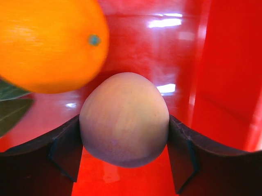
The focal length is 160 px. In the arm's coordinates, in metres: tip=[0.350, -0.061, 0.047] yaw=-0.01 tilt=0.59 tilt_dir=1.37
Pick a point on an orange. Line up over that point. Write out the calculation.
Orange: at (49, 41)
Where the gripper would land: (125, 117)
Offset right in the image ≈ -0.042 m
Offset up in the image ≈ 0.066 m
Image right, in the arm's axes = (cos(yaw), sin(yaw)) = (cos(-0.01), sin(-0.01)) = (1.000, -0.010)
Image up, in the arm's axes = (-sin(yaw), cos(yaw)) = (0.010, 1.000)
Move = offset right · image right + offset up · image up = -0.042 · (1.000, -0.010) + 0.066 · (0.010, 1.000) = (-0.041, 0.066) m
Target = tip + move = (0.350, -0.061) + (-0.041, 0.066) = (0.309, 0.005) m
Distance to move = √((-0.041)² + 0.066²) = 0.078 m
Lined up to begin with (within 0.02 m)? 0.078 ≥ 0.02, so no
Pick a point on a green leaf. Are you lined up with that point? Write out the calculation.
Green leaf: at (12, 110)
Where the gripper would land: (125, 117)
Offset right in the image ≈ -0.100 m
Offset up in the image ≈ 0.010 m
Image right, in the arm's axes = (cos(yaw), sin(yaw)) = (cos(-0.01), sin(-0.01)) = (1.000, -0.010)
Image up, in the arm's axes = (-sin(yaw), cos(yaw)) = (0.010, 1.000)
Move = offset right · image right + offset up · image up = -0.100 · (1.000, -0.010) + 0.010 · (0.010, 1.000) = (-0.100, 0.011) m
Target = tip + move = (0.350, -0.061) + (-0.100, 0.011) = (0.250, -0.050) m
Distance to move = √((-0.100)² + 0.011²) = 0.101 m
Lined up (within 0.02 m)? 0.101 ≥ 0.02, so no
